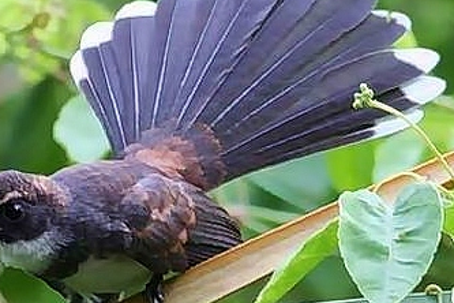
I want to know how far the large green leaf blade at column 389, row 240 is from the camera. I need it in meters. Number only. 0.668
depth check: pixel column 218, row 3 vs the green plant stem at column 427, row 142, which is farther pixel column 218, row 3
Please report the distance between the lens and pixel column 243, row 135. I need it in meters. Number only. 0.941
